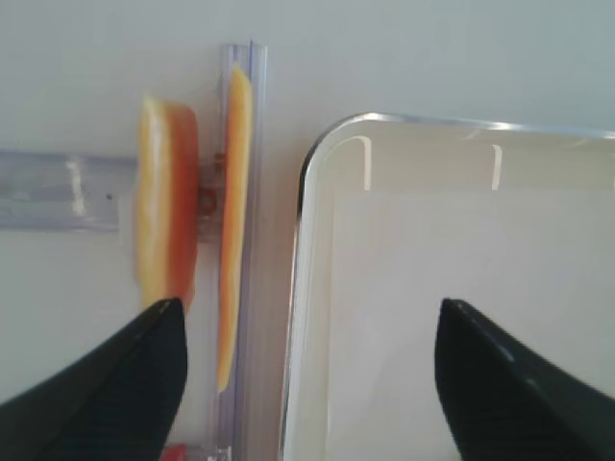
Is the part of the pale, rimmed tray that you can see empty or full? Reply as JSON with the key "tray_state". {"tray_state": "empty"}
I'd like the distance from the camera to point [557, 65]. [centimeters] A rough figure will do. 22 cm
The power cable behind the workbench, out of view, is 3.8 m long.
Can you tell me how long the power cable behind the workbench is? The power cable behind the workbench is 3.8 m long.
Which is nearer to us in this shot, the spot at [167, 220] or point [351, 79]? the spot at [167, 220]
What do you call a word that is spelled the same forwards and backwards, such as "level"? A palindrome
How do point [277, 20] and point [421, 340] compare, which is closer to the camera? point [277, 20]
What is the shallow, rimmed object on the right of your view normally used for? Holding or carrying things
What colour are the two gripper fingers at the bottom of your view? Black
